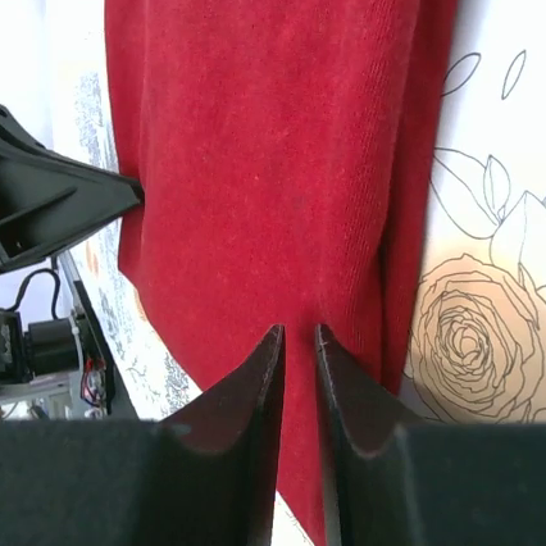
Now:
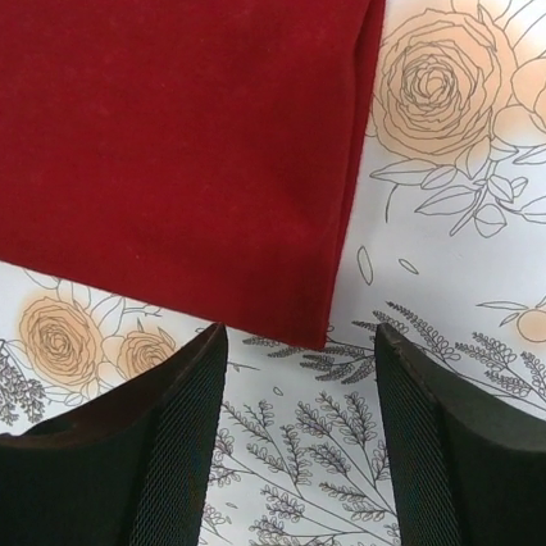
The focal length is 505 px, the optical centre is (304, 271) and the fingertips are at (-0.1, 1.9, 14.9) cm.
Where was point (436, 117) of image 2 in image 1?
[468, 384]
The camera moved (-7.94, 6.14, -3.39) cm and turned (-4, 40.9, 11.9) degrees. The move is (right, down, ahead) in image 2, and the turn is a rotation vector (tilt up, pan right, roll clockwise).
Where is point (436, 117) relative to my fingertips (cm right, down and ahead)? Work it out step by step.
Match in image 1: (468, 384)
Lens distortion: small
Without the rotation = (468, 384) rotated by (4, -40.9, -11.9) degrees = (111, 351)
Shift in x = 111 - 436 = -325 px
Pixels from centre = 111 - 304 = -193 px
Depth = (focal length * move right - pixels from centre * move ahead) / shift = (505 * (-7.94) - (-193) * (-3.39)) / (-325) = (-4009.7 - 654.27) / (-325) = -4663.97 / (-325) = 14.4 cm
Right of the camera = (x - centre x) * depth / focal length = (436 - 304) * 14.4 / 505 = 3.8 cm
Down from the camera = (y - centre y) * depth / focal length = (117 - 271) * 14.4 / 505 = -4.4 cm
From the fingertips = (right, down, depth) - fingertips = (3.8, -4.4, 14.4) - (-0.1, 1.9, 14.9) = (3.9, -6.3, -0.5) cm
Between the fingers? no
